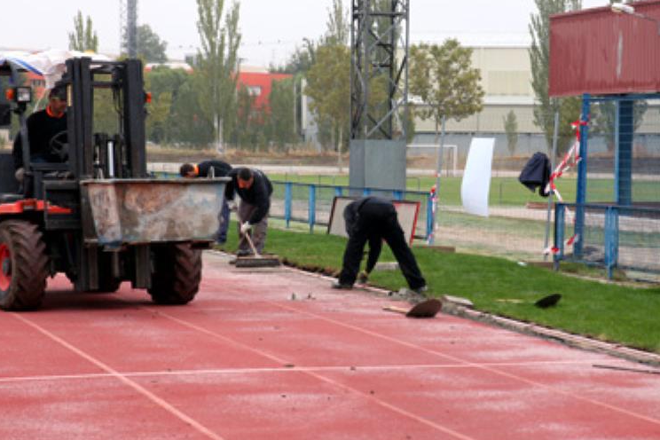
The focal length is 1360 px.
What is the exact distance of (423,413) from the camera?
9894 mm

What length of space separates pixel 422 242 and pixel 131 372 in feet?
48.7

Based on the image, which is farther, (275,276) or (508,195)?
(508,195)

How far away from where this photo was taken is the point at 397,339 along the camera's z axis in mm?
13809

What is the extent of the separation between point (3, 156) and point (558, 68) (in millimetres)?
12287

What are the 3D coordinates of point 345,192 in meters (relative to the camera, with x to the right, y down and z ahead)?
(0.34, -0.61, 29.57)

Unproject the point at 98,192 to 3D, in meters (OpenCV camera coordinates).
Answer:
(-2.45, -0.29, 14.56)

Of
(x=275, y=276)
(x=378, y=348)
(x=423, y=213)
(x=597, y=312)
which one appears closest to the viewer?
(x=378, y=348)

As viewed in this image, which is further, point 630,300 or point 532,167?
point 532,167

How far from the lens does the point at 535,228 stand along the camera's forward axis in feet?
103

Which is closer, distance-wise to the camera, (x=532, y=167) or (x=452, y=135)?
(x=532, y=167)

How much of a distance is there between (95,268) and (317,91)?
59.1m

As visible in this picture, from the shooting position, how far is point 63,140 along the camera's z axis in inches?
628

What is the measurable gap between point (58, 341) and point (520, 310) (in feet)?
18.1

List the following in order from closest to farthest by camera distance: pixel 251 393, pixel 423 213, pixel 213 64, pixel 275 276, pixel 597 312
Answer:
pixel 251 393 → pixel 597 312 → pixel 275 276 → pixel 423 213 → pixel 213 64

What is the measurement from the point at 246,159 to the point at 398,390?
63.1 metres

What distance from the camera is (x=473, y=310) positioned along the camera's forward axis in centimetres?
1605

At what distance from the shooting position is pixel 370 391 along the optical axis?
10.7 metres

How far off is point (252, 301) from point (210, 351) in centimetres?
442

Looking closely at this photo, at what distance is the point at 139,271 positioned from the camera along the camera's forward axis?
614 inches

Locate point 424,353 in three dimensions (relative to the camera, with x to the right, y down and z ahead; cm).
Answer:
(90, 127, 1289)

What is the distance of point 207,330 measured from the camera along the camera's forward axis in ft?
46.3

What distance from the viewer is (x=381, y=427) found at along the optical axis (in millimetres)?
9376
